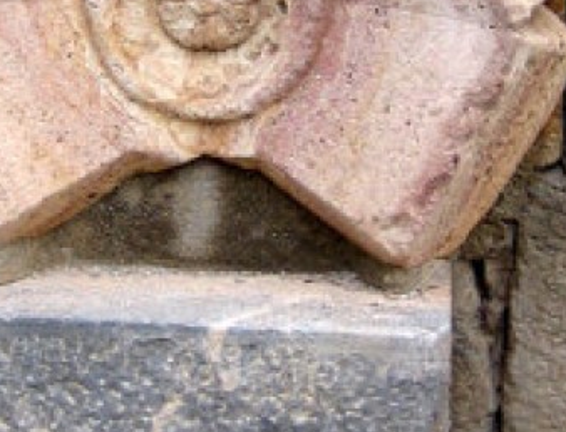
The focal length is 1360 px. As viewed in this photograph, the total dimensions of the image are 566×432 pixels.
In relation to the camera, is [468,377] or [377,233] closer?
[377,233]

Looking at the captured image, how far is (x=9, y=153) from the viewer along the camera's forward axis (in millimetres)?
1719

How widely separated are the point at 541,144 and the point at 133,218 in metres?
0.65

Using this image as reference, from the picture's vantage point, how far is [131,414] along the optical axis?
1762mm

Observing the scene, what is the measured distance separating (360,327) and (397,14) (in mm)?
395

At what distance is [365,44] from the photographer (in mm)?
1717

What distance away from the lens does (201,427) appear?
1.75 metres

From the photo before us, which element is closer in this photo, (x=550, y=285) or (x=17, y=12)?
(x=17, y=12)

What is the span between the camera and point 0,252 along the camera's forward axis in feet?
6.05

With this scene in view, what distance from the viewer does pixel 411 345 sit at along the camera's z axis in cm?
171

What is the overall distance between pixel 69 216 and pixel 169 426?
1.05ft

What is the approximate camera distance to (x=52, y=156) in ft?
5.72

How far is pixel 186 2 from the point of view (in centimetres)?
179

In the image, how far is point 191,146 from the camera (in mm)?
1810

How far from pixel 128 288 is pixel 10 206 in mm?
209

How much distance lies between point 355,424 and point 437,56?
0.47 meters

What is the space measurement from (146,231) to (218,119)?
0.68ft

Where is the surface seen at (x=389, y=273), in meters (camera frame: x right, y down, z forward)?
(0.14, 0.08, 1.82)

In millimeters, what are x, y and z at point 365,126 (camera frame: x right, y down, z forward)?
(104, -112, 1706)

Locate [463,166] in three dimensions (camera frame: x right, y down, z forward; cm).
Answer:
(22, -6, 168)

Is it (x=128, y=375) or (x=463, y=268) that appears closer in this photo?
(x=128, y=375)
